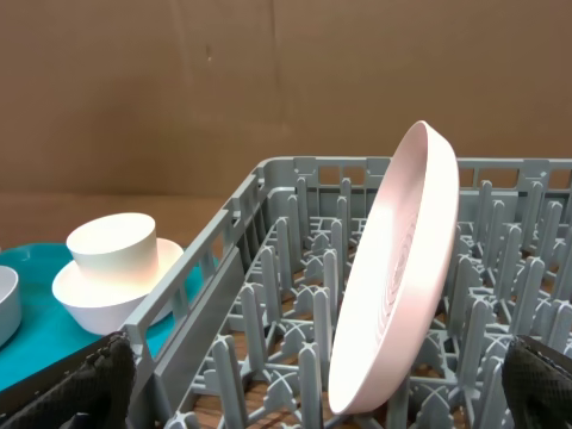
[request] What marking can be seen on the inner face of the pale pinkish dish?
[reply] Faint concentric rings
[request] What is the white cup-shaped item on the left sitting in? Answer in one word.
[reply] Bowl
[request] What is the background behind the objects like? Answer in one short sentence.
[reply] There is a plain brown wall behind the objects.
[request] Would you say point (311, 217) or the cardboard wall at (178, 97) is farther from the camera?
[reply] the cardboard wall at (178, 97)
